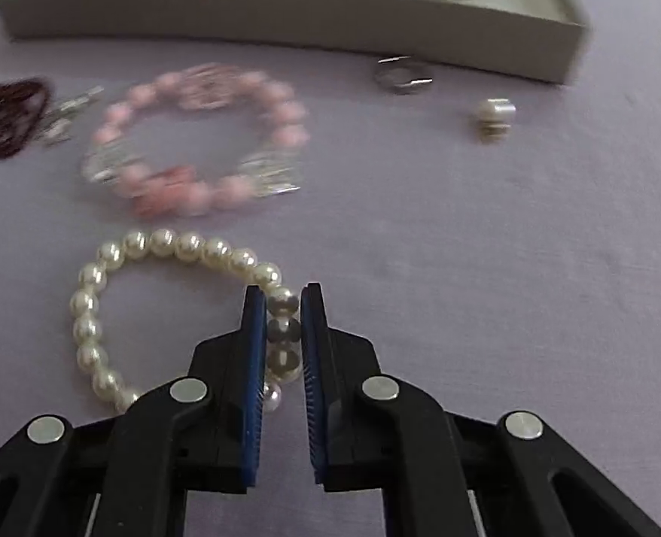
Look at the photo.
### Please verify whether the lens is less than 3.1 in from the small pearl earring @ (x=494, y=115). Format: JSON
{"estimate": false}

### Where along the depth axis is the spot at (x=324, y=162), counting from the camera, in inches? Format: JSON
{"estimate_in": 6.7}

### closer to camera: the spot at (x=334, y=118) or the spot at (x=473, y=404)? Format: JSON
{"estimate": "spot at (x=473, y=404)"}

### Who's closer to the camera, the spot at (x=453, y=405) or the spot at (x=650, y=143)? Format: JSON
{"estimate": "spot at (x=453, y=405)"}

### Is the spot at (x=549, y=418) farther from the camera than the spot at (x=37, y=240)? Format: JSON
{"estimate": false}

